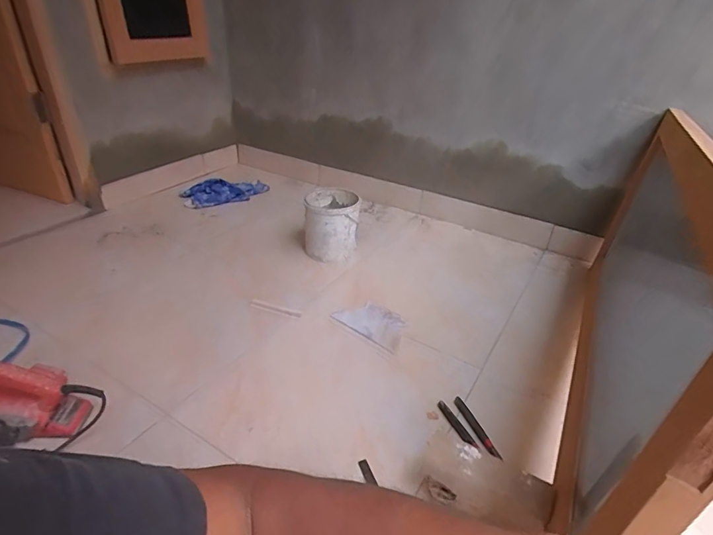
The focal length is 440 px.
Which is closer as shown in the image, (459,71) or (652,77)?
(652,77)

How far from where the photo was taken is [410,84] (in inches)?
60.67

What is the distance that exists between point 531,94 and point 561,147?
0.19m

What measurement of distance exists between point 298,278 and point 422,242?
0.48m

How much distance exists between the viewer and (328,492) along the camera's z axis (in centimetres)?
33.1

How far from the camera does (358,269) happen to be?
4.336 ft

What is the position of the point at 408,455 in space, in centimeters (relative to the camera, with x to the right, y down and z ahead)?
(9.8, 35.2, 81.7)

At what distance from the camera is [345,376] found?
3.158ft

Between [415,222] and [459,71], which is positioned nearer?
[459,71]

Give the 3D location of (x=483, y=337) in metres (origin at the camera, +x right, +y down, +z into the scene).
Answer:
(0.333, 0.183, 1.142)

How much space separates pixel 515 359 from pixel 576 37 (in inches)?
35.60

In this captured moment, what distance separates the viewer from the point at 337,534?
11.94 inches

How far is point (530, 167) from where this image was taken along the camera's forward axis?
4.766 feet

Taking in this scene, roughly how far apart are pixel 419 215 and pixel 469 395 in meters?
0.87

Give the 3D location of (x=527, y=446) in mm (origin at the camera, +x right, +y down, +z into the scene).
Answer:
(339, 355, 865)

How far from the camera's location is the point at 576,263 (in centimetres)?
145.5

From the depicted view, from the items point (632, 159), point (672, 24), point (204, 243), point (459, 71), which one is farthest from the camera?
point (204, 243)

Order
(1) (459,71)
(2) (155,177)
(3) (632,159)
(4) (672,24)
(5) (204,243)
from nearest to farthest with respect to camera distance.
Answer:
(4) (672,24)
(3) (632,159)
(1) (459,71)
(5) (204,243)
(2) (155,177)

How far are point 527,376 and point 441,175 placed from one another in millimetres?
849

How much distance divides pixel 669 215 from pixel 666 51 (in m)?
0.45

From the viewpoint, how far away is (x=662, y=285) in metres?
0.90

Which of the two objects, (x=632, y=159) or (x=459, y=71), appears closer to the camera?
(x=632, y=159)

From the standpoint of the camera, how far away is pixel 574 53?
1237mm
